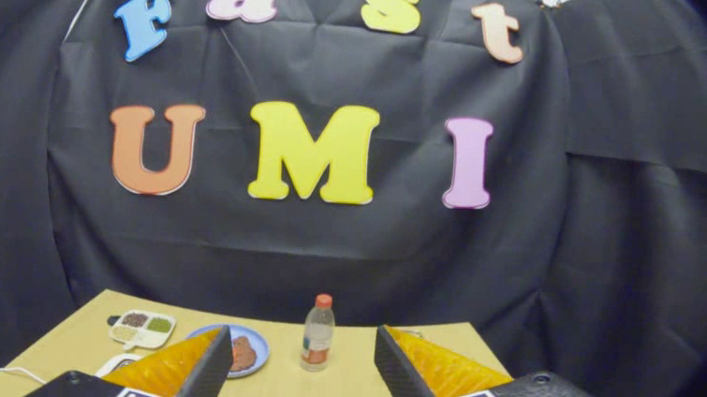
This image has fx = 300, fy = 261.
* **real distance the white divided tray @ <142, 329> to the orange cap @ <324, 301>:** 47.8 centimeters.
* **which farther the white divided tray @ <142, 329> vs the surface at <138, 15>:** The surface at <138, 15>.
* **distance from camera to the orange cap @ <324, 301>:** 54.0 centimeters.
* **the surface at <442, 158> distance from viewpoint:** 85.6 centimeters.
* **the surface at <450, 157> z distance from camera:** 85.7 centimeters.
* **sensor-to-surface at <202, 272> distance:** 81.9 centimeters.
* **the surface at <303, 218> camera distance:** 85.4 centimeters.
* **lens-to-surface at <282, 171> distance:** 82.3 centimeters.
